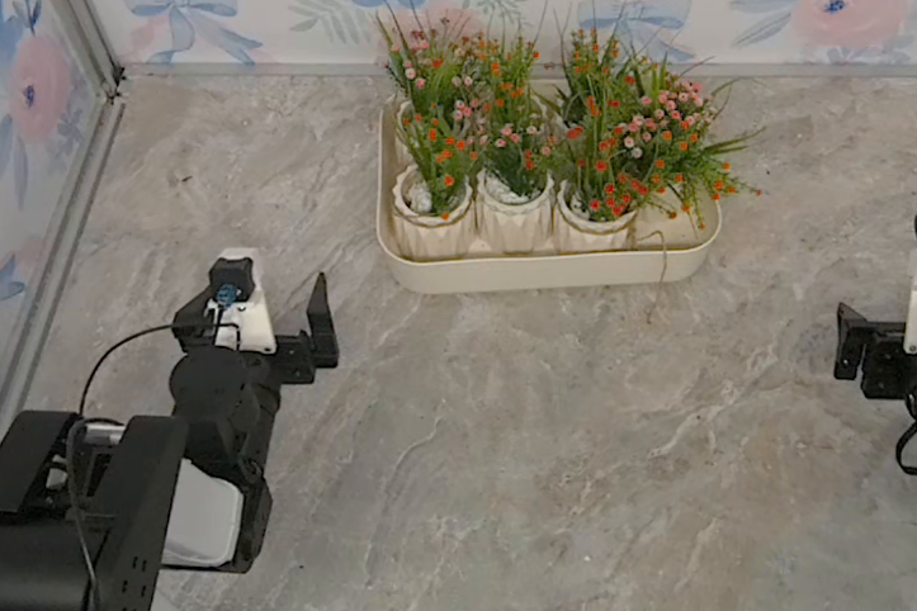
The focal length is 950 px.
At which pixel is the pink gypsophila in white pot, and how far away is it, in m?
(431, 67), 1.001 m
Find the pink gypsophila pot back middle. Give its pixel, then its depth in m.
(518, 180), 1.017 m
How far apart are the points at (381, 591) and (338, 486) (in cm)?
10.6
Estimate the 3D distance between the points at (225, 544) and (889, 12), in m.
0.99
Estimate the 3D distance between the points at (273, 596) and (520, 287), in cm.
38.7
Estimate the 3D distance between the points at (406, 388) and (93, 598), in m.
0.52
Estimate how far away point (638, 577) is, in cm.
84.5
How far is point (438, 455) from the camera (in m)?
0.91
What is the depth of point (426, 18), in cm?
120.5
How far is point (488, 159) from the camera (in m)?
1.00
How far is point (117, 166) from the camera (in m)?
1.14
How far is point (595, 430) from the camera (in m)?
0.93
